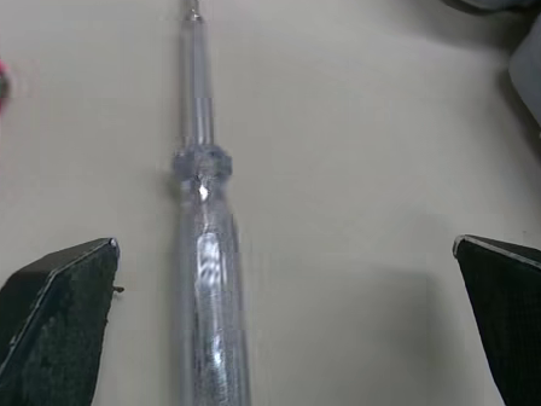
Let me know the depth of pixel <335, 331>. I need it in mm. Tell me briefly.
Approximately 101 millimetres.

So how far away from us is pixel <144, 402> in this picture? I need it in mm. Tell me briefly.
Maybe 91 millimetres.

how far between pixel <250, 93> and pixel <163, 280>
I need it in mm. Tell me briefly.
53 millimetres

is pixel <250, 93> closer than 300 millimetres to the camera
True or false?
true

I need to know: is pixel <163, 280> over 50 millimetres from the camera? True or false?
true

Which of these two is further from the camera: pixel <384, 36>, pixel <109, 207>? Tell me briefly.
Pixel <384, 36> is further.

